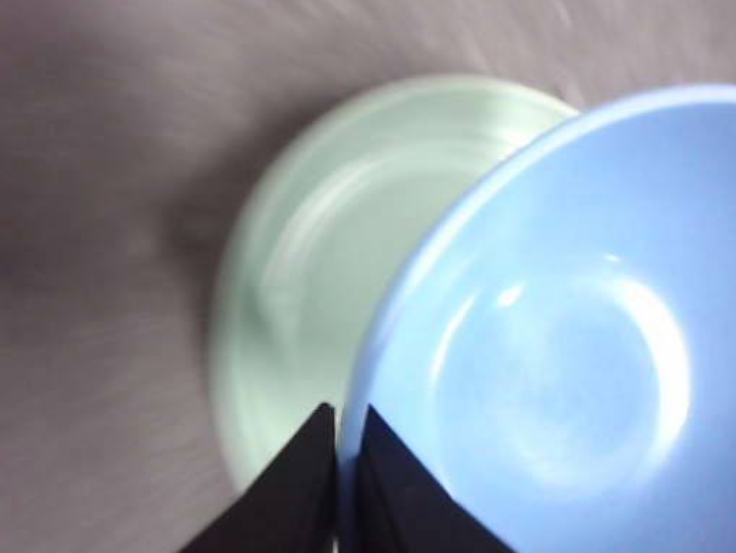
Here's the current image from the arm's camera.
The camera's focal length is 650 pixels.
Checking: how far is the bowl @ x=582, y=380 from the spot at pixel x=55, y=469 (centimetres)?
16.1 centimetres
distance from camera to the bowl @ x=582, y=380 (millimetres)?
159 millimetres
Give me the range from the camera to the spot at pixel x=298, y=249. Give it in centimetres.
23.3 centimetres
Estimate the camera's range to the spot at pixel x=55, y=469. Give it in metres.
0.206 metres
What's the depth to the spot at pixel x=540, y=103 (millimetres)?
262 millimetres
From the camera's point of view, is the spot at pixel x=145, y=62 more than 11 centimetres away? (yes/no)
Yes
